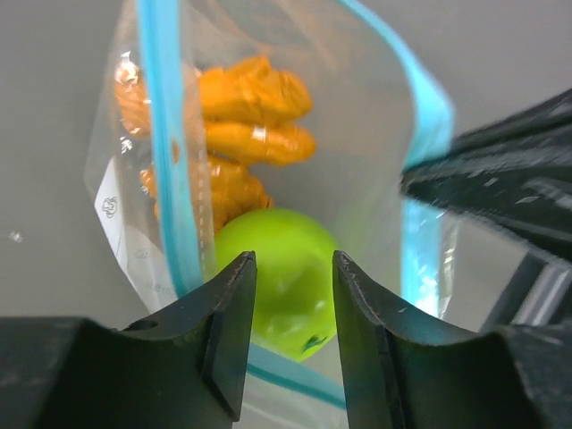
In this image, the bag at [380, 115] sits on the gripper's right.
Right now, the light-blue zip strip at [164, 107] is 0.08 m from the gripper tips.
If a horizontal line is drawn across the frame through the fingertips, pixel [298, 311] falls below it.
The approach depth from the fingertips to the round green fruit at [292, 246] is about 0.01 m.
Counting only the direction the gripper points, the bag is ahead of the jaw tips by 0.16 m.
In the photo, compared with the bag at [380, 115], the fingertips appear lower.
